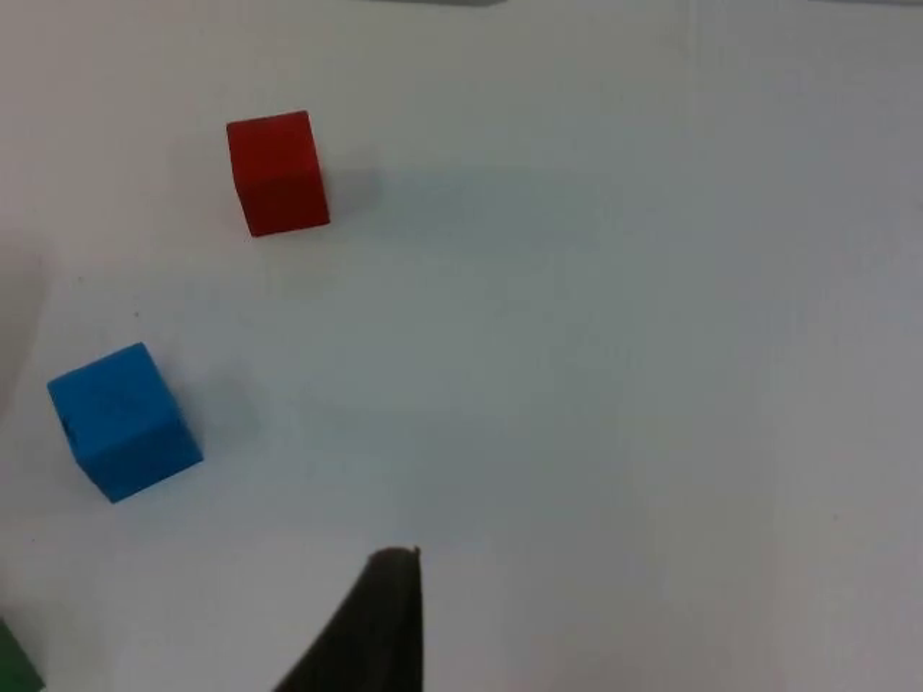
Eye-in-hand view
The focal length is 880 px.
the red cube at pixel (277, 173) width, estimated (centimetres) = 4.8
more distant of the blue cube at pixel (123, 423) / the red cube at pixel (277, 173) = red cube
